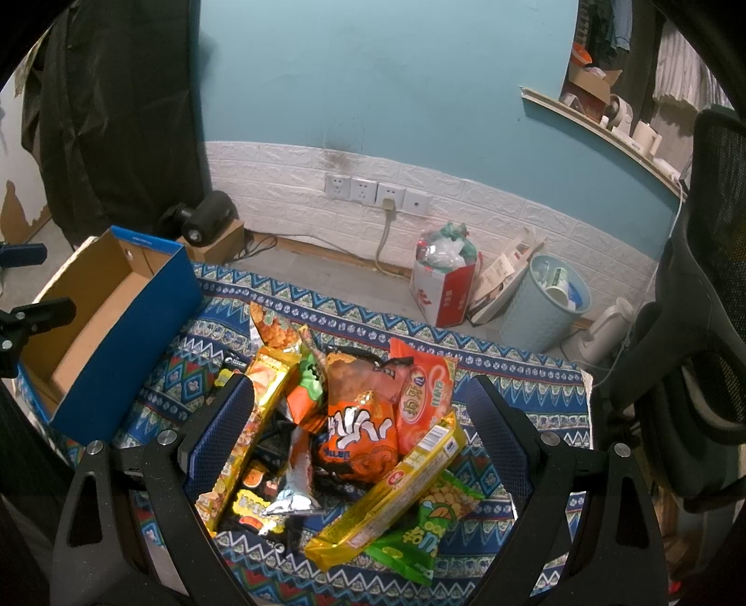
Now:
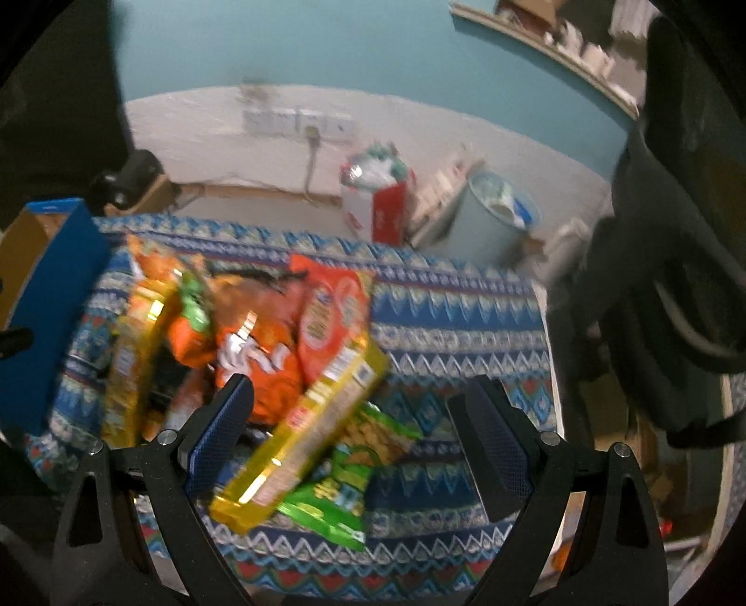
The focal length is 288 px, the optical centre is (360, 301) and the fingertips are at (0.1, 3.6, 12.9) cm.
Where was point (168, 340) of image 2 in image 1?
[284, 405]
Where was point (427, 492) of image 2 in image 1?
[481, 543]
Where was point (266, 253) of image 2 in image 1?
[366, 332]
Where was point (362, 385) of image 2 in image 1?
[448, 456]
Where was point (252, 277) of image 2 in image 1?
[363, 357]
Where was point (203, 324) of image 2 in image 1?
[318, 394]
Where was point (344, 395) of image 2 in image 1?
[435, 463]
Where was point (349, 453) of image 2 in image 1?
[433, 508]
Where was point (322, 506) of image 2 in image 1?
[405, 549]
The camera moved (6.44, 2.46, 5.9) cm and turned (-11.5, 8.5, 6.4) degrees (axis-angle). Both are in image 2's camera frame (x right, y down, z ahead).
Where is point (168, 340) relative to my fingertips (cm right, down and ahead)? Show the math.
Same point in image 1: (284, 405)
Lens distortion: too large to triangulate
Estimated depth ≈ 22.3 cm
Right of the camera ≈ -17.9 cm
Down from the camera ≈ 3.7 cm
From the fingertips = (right, down, depth) - fingertips = (-17.9, 3.7, 22.3) - (0.1, 3.6, 12.9) = (-18.0, 0.1, 9.4) cm
Would closing now pinch that exact spot? no
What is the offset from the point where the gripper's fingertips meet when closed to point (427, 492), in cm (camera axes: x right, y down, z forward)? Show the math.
Same point in image 1: (481, 543)
Lens distortion: too large to triangulate
Estimated depth ≈ 23.9 cm
Right of the camera ≈ 6.8 cm
Down from the camera ≈ 19.4 cm
From the fingertips = (right, down, depth) - fingertips = (6.8, 19.4, 23.9) - (0.1, 3.6, 12.9) = (6.7, 15.8, 11.0) cm
Would closing now pinch that exact spot? no
